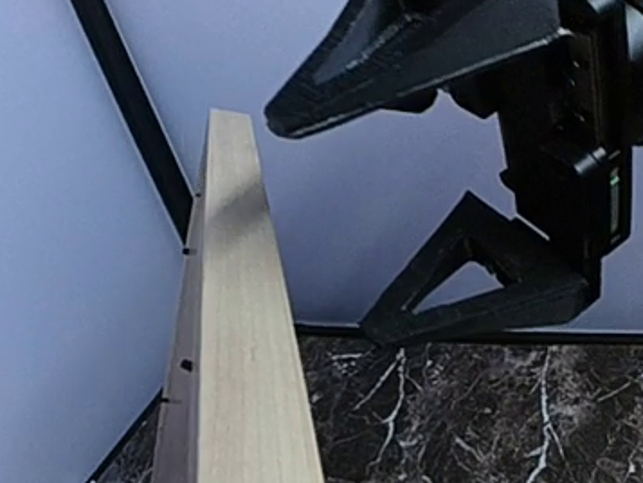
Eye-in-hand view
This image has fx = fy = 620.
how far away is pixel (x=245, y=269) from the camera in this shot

Depth: 17.7 cm.

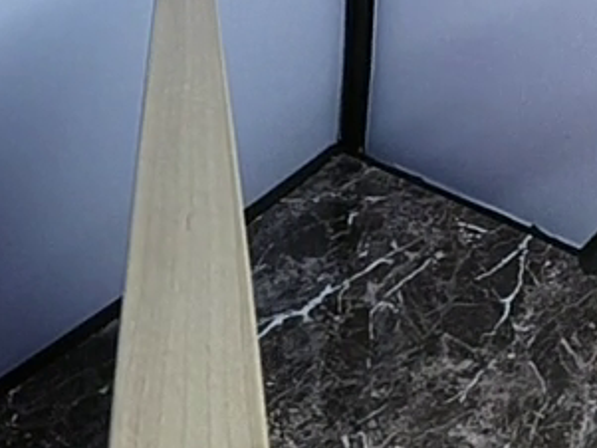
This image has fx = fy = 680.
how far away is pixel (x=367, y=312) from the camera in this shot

Depth: 73.9 cm.

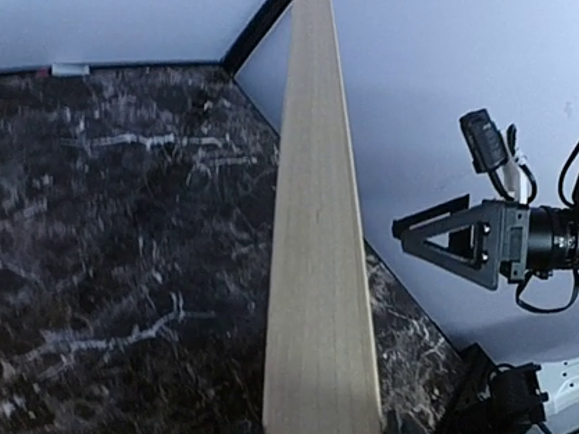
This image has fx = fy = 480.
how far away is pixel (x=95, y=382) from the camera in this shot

Depth: 38.9 cm.

